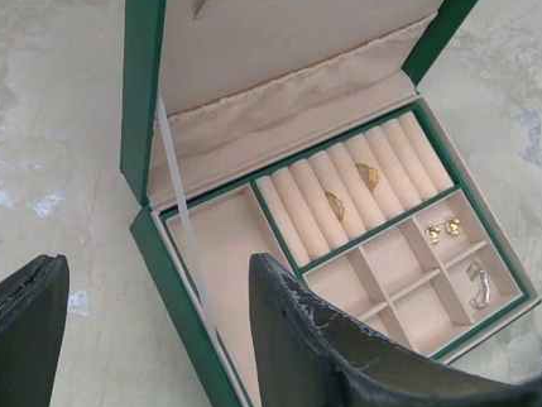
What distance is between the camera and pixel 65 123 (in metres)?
0.370

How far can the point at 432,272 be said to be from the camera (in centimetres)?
38.7

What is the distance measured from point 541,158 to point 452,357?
24.6cm

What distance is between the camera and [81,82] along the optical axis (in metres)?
0.382

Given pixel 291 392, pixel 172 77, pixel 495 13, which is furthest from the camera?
pixel 495 13

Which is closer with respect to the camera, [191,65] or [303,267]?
[191,65]

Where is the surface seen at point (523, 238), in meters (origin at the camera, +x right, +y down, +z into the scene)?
(0.209, 0.028, 0.494)

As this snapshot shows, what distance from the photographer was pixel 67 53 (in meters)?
0.384

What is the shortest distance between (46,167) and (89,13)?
13.1 cm

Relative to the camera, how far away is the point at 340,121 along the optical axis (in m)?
0.386

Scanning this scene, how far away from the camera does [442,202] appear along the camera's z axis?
413mm

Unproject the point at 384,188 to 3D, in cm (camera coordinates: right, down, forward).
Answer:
(7.6, -1.1, 38.9)

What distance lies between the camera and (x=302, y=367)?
8.7cm

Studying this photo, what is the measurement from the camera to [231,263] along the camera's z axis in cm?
34.8

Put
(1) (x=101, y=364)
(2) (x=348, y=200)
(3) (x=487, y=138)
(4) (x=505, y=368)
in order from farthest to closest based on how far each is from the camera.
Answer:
(3) (x=487, y=138)
(4) (x=505, y=368)
(2) (x=348, y=200)
(1) (x=101, y=364)

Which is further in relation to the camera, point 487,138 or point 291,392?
point 487,138

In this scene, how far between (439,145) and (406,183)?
0.043m

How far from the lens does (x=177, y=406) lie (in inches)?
13.92

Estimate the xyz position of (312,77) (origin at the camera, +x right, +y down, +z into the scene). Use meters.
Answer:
(0.024, -0.077, 0.335)

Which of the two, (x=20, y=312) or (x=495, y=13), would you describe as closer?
(x=20, y=312)

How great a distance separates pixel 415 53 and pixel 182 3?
231 mm

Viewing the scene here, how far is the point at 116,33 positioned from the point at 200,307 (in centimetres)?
22.5

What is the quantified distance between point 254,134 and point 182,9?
5.52 inches
